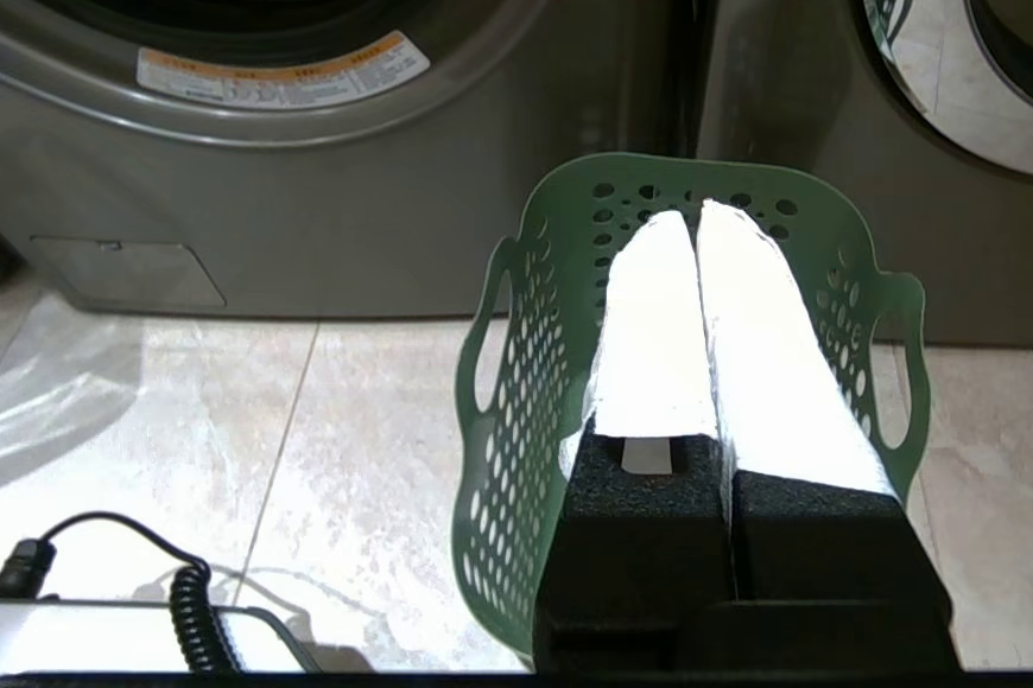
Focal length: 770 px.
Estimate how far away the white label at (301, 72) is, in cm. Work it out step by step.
Physical span ≈ 24.5 cm
Endpoints: (140, 84), (428, 64)
Span in the image = sqrt((428 - 140)^2 + (84 - 64)^2) = 289 px
Depth = focal length * physical span / span in the image = 770 * 24.5 / 289 = 65.3 cm
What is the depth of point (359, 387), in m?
0.845
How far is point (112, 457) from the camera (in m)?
0.784
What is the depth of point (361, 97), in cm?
65.0
